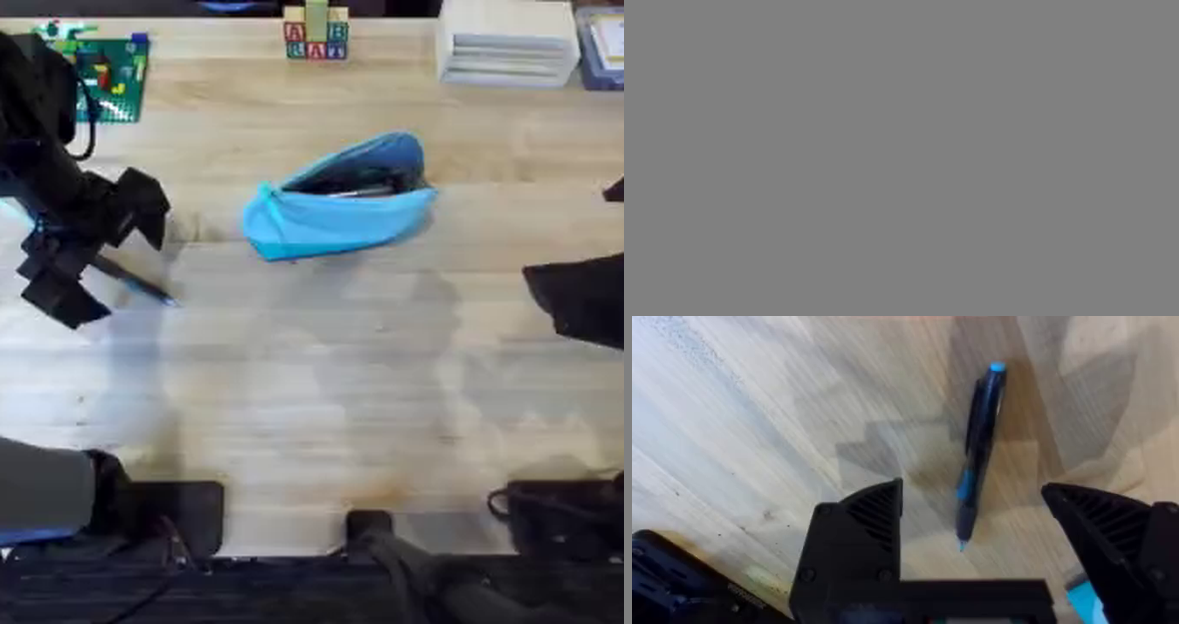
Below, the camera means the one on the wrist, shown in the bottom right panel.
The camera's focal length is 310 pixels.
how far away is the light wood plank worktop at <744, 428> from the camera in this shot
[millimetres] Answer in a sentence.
The light wood plank worktop at <744, 428> is at a depth of 186 millimetres.

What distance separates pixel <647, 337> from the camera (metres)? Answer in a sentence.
The camera is separated from pixel <647, 337> by 0.157 metres.

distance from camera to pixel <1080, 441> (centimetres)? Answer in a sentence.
Pixel <1080, 441> lies at roughly 19.3 centimetres from the camera.

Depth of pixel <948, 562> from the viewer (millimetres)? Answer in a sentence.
The distance from the camera to pixel <948, 562> is 256 millimetres.

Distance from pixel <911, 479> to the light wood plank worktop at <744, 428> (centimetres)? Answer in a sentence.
The actual distance between the light wood plank worktop at <744, 428> and pixel <911, 479> is close to 10.7 centimetres.

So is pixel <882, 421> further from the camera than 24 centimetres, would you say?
No.

